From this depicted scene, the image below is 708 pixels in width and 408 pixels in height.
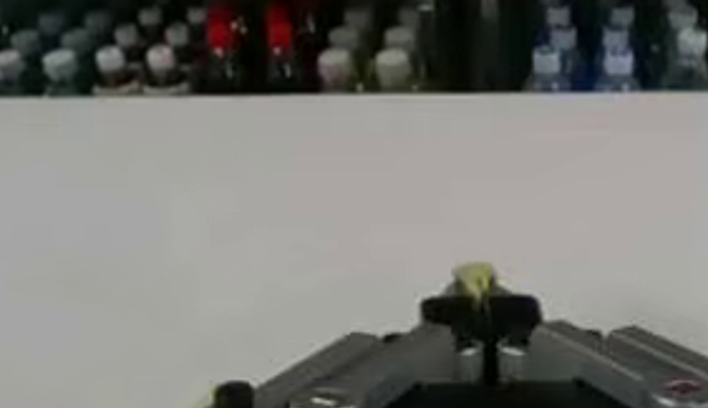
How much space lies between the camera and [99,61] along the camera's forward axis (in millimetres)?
1073

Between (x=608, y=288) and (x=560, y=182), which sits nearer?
(x=608, y=288)

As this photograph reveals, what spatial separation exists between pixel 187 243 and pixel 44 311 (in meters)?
0.058

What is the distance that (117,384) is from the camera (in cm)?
29.6

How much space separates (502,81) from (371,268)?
60.4 cm

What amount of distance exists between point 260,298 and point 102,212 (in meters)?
0.100

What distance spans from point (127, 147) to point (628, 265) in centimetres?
24.8

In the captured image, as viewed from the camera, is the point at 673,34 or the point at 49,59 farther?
the point at 49,59

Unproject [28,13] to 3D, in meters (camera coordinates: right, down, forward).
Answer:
(-0.456, -0.272, 1.228)

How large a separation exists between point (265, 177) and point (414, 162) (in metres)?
0.068

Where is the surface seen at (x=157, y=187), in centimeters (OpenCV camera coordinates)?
(-8.7, -0.8, 39.1)

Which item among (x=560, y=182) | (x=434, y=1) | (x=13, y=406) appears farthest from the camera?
(x=434, y=1)

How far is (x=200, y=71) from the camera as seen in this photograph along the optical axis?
3.445 ft

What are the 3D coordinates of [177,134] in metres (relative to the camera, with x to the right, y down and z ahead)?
(-0.086, -0.035, 0.427)

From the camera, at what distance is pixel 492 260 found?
0.321 m

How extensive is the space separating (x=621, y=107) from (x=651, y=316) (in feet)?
0.483

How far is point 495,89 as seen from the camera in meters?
0.885

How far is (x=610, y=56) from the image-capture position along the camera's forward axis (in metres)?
0.935

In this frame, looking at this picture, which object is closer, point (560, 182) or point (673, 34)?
point (560, 182)

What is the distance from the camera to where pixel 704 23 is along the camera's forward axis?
988 millimetres

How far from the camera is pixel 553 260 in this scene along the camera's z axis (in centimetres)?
31.6

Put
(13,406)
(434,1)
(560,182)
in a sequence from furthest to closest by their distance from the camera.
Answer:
1. (434,1)
2. (560,182)
3. (13,406)

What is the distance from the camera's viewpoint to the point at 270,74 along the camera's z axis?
1026 mm
